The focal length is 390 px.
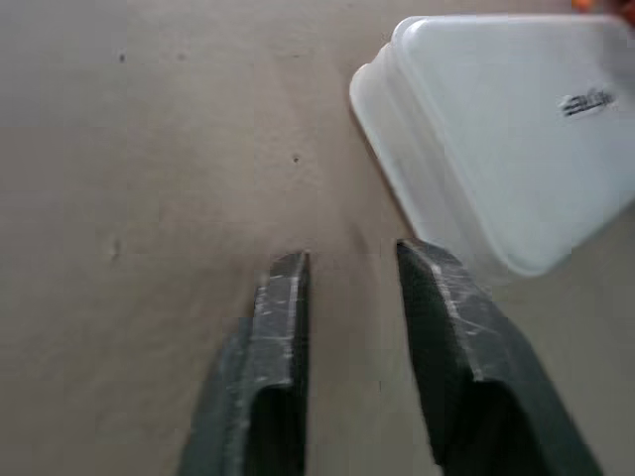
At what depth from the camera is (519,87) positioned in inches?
5.43

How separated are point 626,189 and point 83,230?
186 mm

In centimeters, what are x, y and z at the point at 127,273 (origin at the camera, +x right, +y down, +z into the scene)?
(-4.4, 0.8, 8.9)

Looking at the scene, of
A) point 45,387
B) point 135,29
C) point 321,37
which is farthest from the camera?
point 321,37

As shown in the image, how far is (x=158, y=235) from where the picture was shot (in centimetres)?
9.4

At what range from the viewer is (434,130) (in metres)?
0.12

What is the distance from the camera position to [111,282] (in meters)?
0.09

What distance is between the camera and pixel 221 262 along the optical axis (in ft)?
0.32

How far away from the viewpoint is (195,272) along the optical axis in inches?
3.75

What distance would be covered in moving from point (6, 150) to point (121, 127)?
0.03 m

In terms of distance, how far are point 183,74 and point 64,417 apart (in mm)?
91

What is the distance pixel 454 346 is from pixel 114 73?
10.6cm

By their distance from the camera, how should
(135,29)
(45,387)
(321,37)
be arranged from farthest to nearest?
(321,37)
(135,29)
(45,387)

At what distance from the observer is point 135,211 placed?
0.09 m

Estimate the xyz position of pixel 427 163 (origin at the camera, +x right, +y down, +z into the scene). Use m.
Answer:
(0.034, -0.024, 0.121)

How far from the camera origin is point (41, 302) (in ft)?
0.26

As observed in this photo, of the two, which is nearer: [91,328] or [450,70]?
[91,328]

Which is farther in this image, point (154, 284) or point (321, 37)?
point (321, 37)

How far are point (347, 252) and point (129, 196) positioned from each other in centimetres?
6.1

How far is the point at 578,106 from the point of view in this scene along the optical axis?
0.508 feet

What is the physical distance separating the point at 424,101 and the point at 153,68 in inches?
3.07

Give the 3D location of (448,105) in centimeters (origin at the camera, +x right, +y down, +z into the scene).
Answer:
(3.9, -4.0, 11.7)
